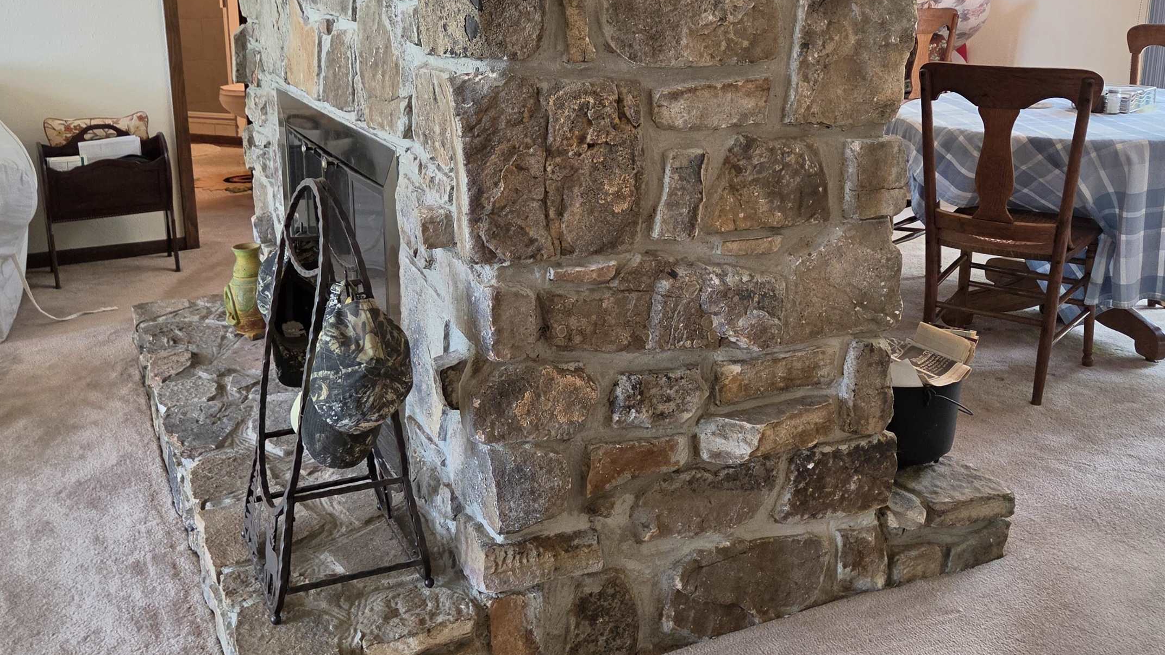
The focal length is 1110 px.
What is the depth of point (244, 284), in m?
3.276
